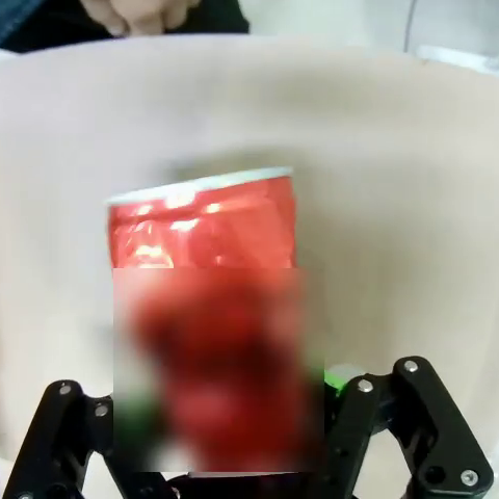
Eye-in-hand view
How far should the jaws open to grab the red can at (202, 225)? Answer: Just about 4.7 centimeters.
